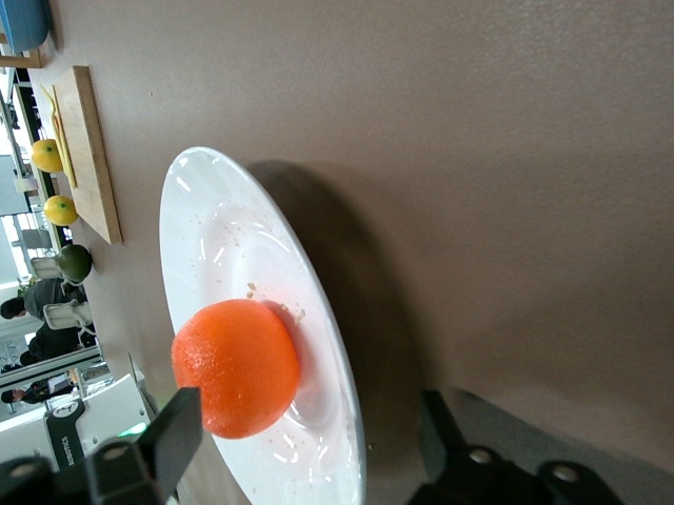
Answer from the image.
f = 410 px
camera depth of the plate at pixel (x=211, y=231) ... 26.3 cm
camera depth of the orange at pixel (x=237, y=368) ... 20.1 cm
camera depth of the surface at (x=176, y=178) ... 23.7 cm
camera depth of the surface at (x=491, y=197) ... 12.4 cm
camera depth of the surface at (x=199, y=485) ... 54.6 cm
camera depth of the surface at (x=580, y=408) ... 11.7 cm
